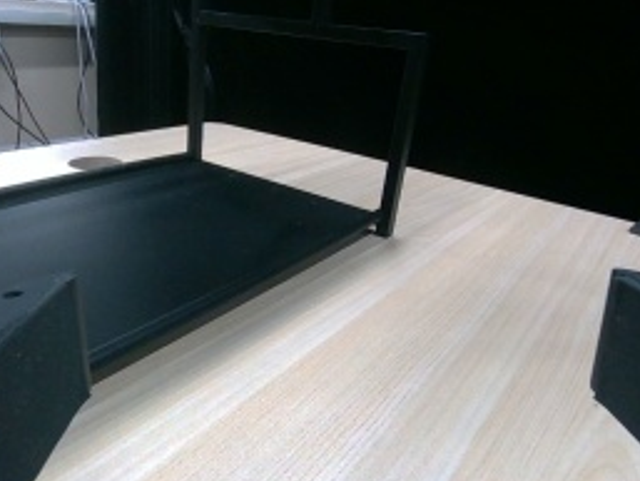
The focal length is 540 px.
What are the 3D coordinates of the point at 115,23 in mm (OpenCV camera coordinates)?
(-506, -537, 1324)

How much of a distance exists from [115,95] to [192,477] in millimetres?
1393

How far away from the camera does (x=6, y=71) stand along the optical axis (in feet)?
4.99

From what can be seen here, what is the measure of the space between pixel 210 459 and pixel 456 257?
236mm

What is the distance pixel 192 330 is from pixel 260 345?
0.03m

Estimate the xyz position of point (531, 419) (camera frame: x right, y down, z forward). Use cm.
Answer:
(8.5, 7.2, 21.9)

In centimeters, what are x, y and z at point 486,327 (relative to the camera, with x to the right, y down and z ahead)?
(8.7, 4.6, 28.6)

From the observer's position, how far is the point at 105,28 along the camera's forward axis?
51.96 inches

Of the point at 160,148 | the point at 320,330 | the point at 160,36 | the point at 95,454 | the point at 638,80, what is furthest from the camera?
the point at 160,36

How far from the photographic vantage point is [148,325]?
22.9cm

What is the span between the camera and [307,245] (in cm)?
32.5

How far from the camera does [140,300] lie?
0.26 meters

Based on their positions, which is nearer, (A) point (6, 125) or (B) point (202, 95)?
(B) point (202, 95)

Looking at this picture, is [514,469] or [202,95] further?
[202,95]

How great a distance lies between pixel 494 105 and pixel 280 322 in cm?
89.1

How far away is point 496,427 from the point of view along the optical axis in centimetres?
21.2

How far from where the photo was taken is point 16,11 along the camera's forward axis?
148.3 centimetres

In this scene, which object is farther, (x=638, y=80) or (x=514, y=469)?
(x=638, y=80)

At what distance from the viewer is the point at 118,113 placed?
4.641 feet

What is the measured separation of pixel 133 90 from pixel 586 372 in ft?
4.52

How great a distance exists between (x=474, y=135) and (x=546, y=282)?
769 millimetres

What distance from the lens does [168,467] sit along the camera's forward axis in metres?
0.17

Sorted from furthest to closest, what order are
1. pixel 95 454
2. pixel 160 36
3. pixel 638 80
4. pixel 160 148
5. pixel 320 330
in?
pixel 160 36 → pixel 638 80 → pixel 160 148 → pixel 320 330 → pixel 95 454
